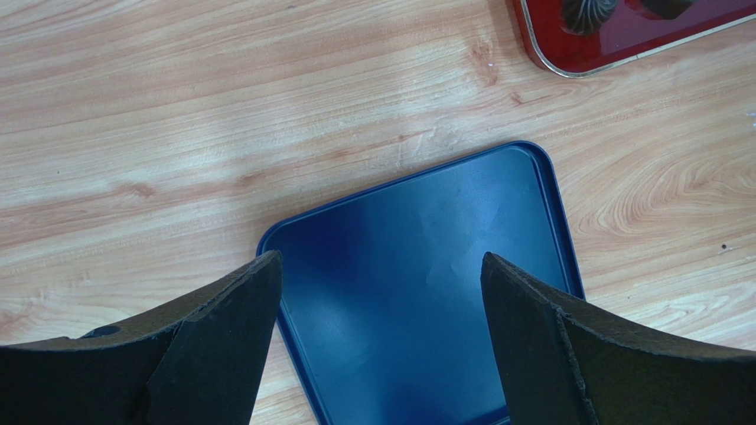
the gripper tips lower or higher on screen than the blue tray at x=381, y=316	Higher
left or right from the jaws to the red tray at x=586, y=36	Right
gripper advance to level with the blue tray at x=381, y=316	25mm
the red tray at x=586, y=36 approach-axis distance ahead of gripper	158mm
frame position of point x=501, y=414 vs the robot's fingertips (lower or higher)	Lower
